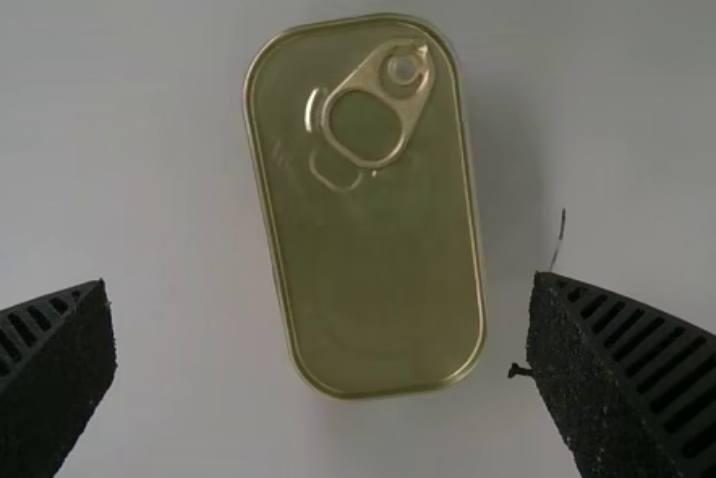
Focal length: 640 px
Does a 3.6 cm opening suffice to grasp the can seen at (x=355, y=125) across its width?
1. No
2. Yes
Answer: 1.
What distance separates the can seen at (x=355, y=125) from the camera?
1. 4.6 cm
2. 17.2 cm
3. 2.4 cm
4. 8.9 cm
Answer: 2.
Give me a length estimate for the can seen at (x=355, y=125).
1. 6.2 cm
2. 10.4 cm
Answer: 2.
